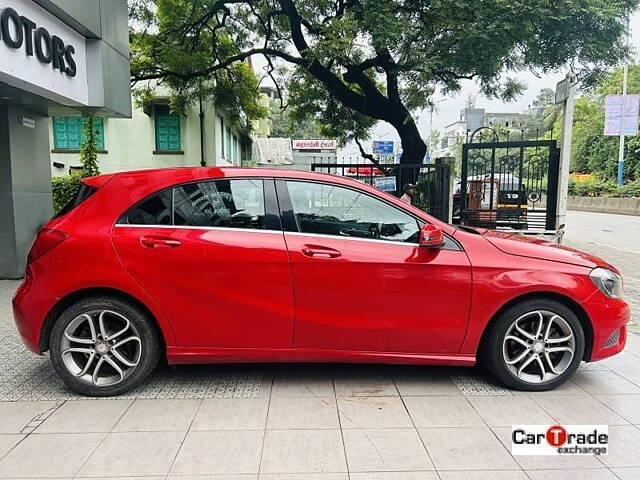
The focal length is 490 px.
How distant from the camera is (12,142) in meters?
7.41

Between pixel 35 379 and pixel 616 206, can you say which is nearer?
pixel 35 379

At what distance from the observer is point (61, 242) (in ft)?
11.4

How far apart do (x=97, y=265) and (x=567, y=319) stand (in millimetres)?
3430

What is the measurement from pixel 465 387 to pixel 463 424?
59cm

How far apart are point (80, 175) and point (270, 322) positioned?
12.6m

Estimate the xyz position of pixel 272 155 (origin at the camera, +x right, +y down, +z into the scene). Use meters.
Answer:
(-2.61, -4.65, 26.72)

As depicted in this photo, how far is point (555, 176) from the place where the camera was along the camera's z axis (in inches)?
361

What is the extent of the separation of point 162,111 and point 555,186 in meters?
12.6

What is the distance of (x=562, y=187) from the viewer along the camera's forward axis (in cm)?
898

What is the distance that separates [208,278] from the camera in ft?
11.4

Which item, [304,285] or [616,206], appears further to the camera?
[616,206]

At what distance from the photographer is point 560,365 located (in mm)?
3668

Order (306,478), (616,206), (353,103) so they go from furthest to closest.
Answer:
(616,206) > (353,103) > (306,478)

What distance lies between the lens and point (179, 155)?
16.5 meters

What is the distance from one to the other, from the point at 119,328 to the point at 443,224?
100 inches

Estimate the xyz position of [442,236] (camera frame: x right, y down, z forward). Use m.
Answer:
(0.89, -0.03, 3.53)

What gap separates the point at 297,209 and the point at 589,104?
163 feet

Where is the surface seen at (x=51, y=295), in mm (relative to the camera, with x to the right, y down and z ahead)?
(-1920, 397, 3473)

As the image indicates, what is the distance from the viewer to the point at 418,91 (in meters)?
12.8

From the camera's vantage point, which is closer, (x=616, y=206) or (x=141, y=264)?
(x=141, y=264)

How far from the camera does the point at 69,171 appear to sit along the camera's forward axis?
16.1 metres

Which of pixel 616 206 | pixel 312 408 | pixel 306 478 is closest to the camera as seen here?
pixel 306 478
